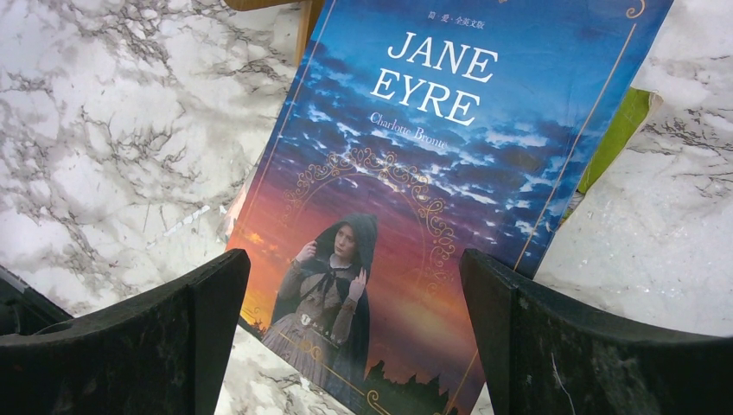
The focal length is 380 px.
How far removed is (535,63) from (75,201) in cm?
47.8

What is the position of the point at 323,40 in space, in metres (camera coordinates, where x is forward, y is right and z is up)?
(0.190, -0.023, 0.086)

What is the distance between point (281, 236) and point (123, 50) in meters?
0.356

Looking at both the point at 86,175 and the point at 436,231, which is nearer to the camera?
the point at 436,231

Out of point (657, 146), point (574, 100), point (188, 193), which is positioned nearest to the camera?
point (574, 100)

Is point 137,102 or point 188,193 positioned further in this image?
point 137,102

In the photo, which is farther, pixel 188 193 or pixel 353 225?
pixel 188 193

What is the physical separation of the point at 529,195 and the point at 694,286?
15.0 centimetres

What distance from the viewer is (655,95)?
164 mm

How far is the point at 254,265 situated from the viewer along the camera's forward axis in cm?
19.5

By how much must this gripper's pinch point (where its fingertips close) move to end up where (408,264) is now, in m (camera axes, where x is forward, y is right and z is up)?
(0.011, 0.024, -0.005)

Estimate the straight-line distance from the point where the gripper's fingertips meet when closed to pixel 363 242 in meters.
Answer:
0.022

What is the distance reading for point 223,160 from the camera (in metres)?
0.339

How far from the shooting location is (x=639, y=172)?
22.2cm

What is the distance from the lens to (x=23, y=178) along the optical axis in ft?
1.486

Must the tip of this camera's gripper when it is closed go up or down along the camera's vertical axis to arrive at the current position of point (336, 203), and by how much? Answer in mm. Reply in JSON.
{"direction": "up", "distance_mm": 21}

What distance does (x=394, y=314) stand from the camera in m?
0.161

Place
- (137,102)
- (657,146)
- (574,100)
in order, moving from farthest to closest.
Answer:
(137,102), (657,146), (574,100)

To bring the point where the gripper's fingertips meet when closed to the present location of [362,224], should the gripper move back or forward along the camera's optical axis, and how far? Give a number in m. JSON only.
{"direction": "forward", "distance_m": 0.023}

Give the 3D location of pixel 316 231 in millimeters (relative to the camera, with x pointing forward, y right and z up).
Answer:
(182, -25, -10)

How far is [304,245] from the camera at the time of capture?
0.603 ft

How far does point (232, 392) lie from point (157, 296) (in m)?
0.273

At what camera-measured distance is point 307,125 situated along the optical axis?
0.622 ft

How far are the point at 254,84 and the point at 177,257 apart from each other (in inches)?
6.96

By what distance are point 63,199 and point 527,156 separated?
1.628ft

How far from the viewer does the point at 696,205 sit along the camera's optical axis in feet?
0.691

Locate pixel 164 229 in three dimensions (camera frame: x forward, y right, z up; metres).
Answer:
(0.361, -0.199, -0.019)
